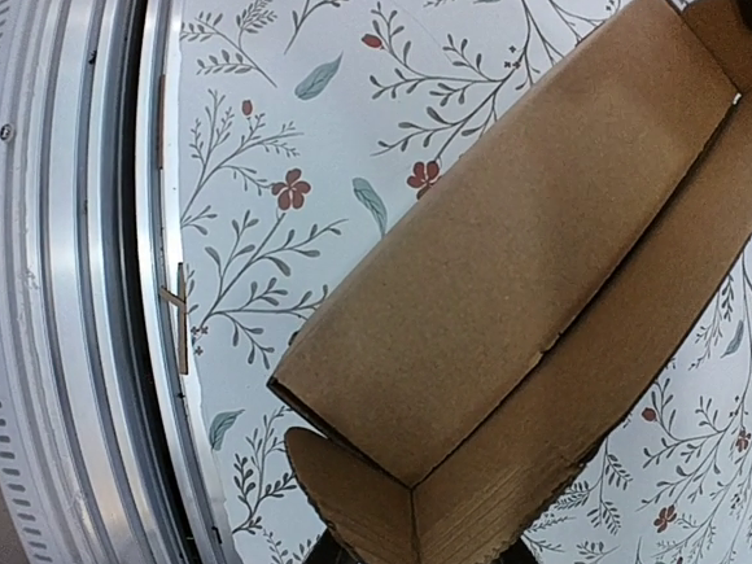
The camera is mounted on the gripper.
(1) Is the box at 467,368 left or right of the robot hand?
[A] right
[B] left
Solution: A
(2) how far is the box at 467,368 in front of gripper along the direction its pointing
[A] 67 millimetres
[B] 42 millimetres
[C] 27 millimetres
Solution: C
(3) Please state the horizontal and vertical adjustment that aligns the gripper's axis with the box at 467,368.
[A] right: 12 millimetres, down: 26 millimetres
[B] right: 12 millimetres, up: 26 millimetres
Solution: B
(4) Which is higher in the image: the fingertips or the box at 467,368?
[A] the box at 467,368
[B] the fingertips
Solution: A
